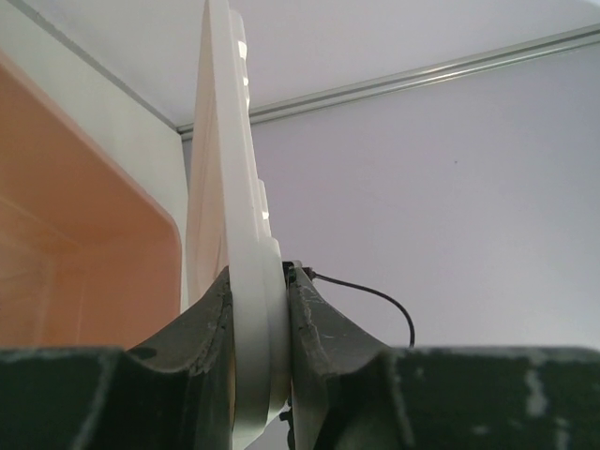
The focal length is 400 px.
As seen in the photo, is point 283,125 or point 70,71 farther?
point 283,125

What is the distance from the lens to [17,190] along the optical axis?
31.4 centimetres

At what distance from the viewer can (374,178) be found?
856 mm

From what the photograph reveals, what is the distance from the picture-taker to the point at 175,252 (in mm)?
401

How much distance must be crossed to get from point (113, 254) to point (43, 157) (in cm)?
14.7

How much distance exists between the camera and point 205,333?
3.27 inches

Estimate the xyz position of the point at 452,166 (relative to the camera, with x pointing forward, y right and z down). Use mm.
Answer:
(840, 306, -119)

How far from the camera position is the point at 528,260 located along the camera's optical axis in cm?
80.4

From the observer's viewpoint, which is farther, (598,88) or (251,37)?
(598,88)

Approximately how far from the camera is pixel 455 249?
32.37 inches

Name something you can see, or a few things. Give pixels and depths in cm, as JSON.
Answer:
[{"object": "pink box", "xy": [9, 160], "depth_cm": 28.1}]

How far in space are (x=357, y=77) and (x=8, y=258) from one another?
699 millimetres

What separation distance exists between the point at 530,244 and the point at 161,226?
0.71 m

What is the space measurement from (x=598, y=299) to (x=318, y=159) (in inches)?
23.18

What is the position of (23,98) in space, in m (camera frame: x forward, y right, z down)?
(0.237, -0.173, -0.079)

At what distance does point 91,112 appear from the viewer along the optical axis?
21.36 inches

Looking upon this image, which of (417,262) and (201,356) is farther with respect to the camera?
(417,262)

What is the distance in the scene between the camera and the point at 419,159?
85.0 cm
